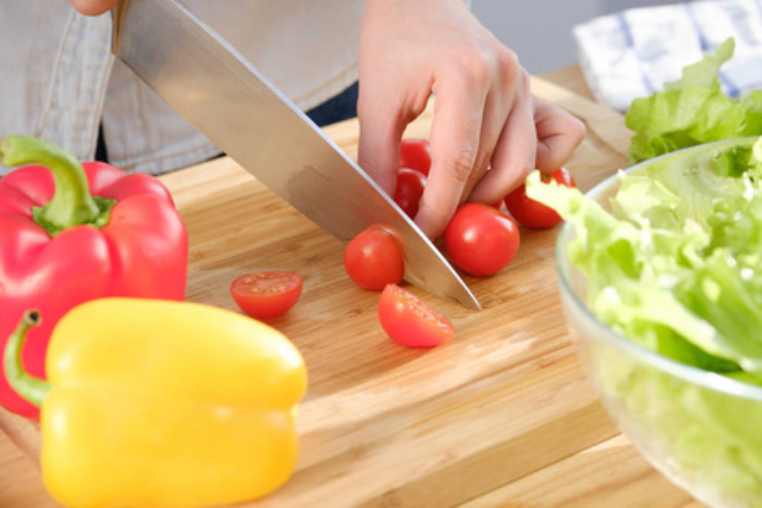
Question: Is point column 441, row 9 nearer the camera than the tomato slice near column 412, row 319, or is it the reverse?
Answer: The tomato slice near column 412, row 319

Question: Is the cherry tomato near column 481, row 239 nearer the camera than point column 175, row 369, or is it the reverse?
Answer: Point column 175, row 369

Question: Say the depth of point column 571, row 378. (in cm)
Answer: 61.6 cm

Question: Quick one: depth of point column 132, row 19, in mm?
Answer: 662 mm

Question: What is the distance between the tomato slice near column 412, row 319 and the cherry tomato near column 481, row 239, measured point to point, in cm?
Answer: 6.5 cm

